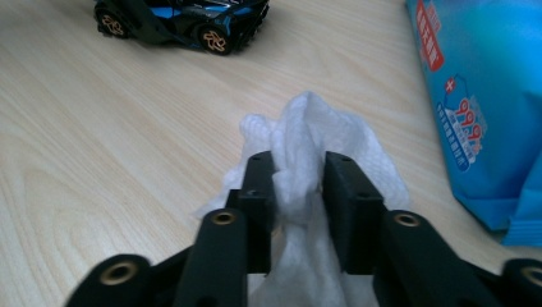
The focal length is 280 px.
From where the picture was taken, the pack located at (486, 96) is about 0.104 metres away.
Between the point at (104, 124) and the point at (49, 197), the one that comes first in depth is the point at (49, 197).
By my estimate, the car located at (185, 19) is 0.186 metres from the camera.
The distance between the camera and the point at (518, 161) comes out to 0.091 metres.
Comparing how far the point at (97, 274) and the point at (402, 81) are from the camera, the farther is the point at (402, 81).
